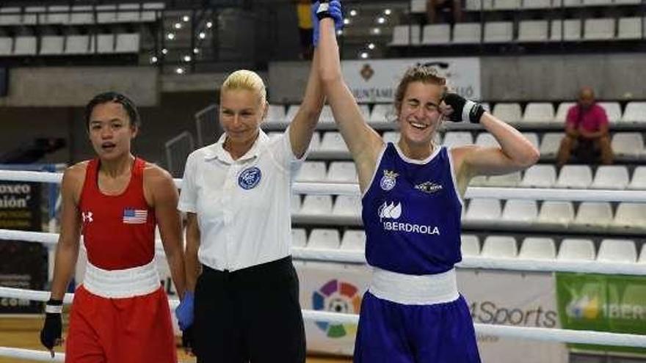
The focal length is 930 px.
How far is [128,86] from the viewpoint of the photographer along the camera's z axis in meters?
11.6

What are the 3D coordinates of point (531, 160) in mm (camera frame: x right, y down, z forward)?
(629, -62, 2803)

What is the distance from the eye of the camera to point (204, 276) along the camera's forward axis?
300 cm

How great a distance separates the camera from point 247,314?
116 inches

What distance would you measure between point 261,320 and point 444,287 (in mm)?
588

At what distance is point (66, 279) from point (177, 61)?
29.1 feet

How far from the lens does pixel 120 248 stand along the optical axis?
10.3 ft

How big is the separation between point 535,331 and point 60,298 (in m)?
1.80

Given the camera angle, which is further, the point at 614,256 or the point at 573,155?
the point at 573,155

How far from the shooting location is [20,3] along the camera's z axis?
14438mm

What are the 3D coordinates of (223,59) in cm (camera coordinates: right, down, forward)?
(-130, -160, 1214)

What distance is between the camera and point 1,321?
8.41 m

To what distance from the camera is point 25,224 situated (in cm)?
855

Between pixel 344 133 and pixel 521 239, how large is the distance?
554 cm

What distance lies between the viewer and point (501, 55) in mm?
10148

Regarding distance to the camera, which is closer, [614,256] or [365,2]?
[614,256]

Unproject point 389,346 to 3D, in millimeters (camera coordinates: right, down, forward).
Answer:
(198, 493, 2768)

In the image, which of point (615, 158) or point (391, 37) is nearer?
point (615, 158)

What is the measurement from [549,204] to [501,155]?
587cm

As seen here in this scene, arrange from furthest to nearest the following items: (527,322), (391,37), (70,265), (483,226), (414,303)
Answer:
(391,37)
(483,226)
(527,322)
(70,265)
(414,303)

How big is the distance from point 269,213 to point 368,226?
1.10 ft

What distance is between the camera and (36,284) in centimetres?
852

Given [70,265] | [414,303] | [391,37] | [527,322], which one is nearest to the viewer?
[414,303]
